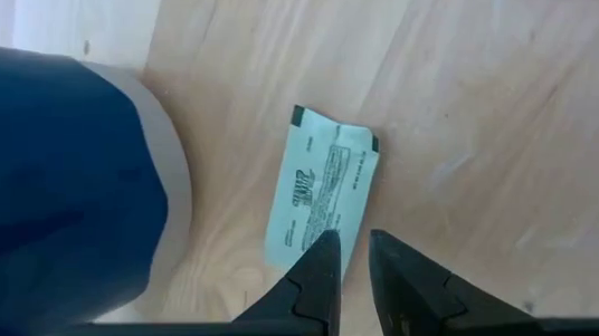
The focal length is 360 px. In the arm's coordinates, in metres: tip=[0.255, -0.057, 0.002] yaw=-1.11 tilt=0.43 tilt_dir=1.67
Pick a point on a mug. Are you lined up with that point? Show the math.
Mug: at (47, 185)
Spot straight below the gripper: (359, 231)
Offset right in the picture ~ -0.063 m
Offset up in the picture ~ 0.021 m
Picture right, in the arm's axes = (cos(yaw), sin(yaw)) = (cos(-1.11), sin(-1.11)) = (0.445, -0.896)
Picture up, in the arm's axes = (-sin(yaw), cos(yaw)) = (0.896, 0.445)
Move = offset right * picture right + offset up * picture up = -0.063 * (0.445, -0.896) + 0.021 * (0.896, 0.445) = (-0.009, 0.066) m
Target = tip + move = (0.255, -0.057) + (-0.009, 0.066) = (0.246, 0.009) m
Distance to move = sqrt((-0.009)**2 + 0.066**2) = 0.067 m
Lined up (within 0.02 m)? 0.067 >= 0.02, so no
